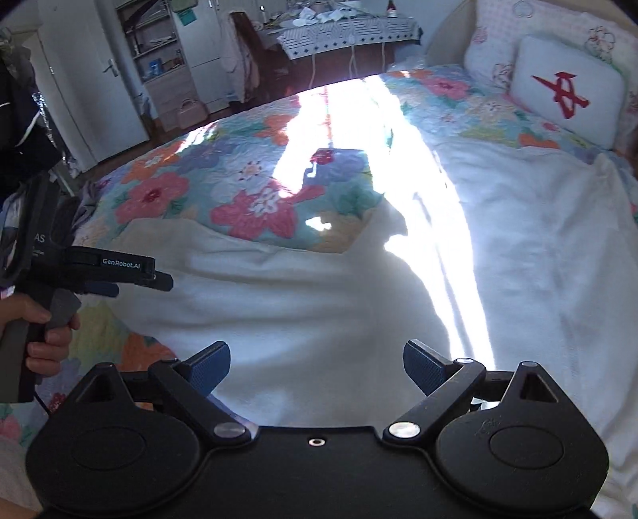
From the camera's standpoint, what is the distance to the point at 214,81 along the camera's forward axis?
7.096 feet

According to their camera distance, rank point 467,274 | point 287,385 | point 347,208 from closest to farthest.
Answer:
point 287,385 < point 467,274 < point 347,208

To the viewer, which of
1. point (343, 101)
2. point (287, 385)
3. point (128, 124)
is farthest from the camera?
point (128, 124)

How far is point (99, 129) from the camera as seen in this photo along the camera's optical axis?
2099 millimetres

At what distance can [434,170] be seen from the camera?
0.42 meters

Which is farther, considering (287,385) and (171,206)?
(171,206)

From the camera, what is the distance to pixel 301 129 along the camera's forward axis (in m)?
0.58

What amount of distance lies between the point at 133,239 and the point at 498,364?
54.2 centimetres

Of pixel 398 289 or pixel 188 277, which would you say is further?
pixel 188 277

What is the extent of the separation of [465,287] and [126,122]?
3144 millimetres

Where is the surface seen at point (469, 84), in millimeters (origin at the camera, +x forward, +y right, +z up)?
(660, 457, 575)

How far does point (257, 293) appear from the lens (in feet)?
1.12

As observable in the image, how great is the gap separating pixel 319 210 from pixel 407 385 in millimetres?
269

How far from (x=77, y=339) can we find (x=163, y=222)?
24.1 cm

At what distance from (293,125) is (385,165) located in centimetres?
25.5

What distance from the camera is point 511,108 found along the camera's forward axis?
55.3cm

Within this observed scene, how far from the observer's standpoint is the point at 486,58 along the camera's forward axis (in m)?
0.62

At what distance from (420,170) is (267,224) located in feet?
0.84

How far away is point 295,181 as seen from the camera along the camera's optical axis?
18.44 inches

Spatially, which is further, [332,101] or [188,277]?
[332,101]

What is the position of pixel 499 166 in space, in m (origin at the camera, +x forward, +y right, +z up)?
(0.403, 0.306, 0.185)

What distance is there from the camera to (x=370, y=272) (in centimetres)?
33.2

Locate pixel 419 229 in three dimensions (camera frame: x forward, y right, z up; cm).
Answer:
(35.3, 13.0, 6.1)
